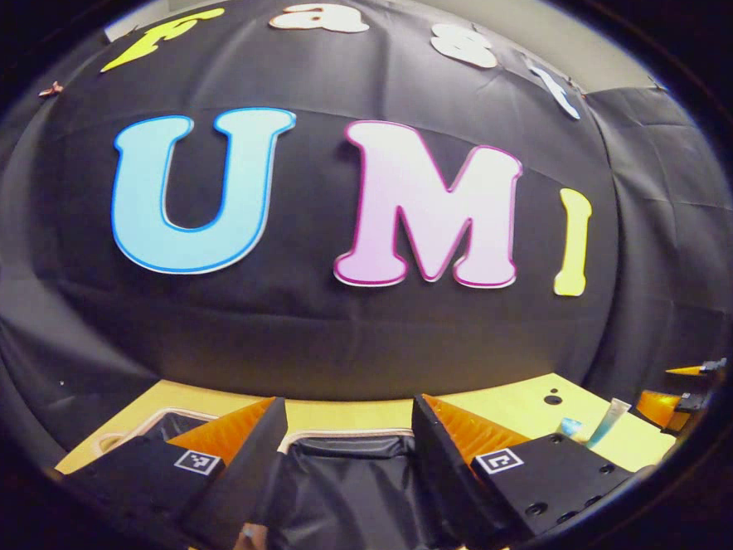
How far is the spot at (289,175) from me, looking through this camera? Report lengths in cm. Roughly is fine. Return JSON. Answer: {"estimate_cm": 37}
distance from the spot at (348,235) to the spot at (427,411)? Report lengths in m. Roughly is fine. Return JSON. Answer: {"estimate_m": 0.33}
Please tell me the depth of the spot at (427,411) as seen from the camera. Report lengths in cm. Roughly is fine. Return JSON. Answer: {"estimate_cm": 11}
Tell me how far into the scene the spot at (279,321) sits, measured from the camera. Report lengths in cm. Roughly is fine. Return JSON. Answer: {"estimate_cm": 41}
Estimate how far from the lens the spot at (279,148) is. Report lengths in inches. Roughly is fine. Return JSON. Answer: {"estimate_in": 14}
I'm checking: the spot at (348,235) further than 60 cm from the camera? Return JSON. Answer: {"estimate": false}
